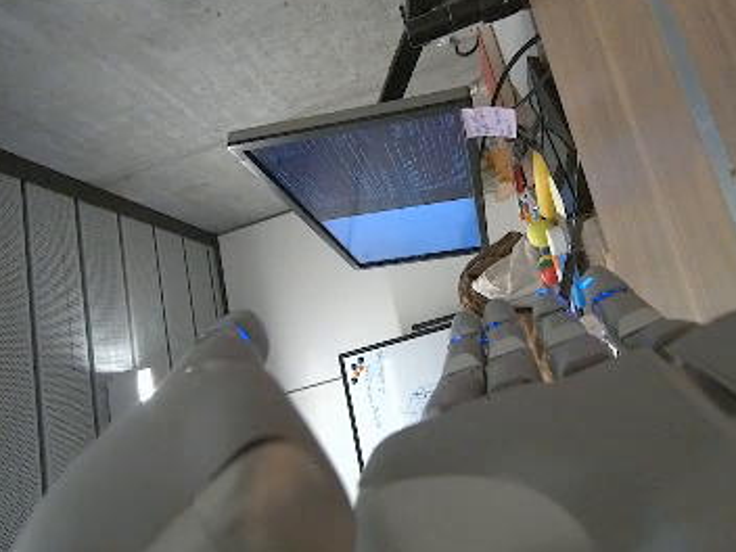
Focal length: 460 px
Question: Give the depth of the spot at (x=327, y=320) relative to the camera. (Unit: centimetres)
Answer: 259.6 cm, roughly.

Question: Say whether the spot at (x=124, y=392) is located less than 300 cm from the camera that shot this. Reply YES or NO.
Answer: YES

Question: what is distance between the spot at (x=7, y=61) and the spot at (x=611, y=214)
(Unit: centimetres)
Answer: About 167.4 cm.

